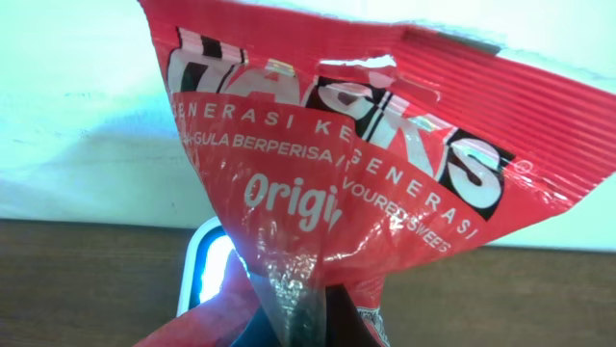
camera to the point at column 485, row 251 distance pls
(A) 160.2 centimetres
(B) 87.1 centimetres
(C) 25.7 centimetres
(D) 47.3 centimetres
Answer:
C
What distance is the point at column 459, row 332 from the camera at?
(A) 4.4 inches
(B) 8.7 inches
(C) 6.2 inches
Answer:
B
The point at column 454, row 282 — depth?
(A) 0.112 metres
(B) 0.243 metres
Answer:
B
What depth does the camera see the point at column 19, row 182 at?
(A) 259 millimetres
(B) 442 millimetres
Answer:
A
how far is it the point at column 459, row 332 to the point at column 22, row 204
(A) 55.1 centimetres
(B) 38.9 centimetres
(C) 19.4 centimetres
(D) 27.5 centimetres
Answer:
B
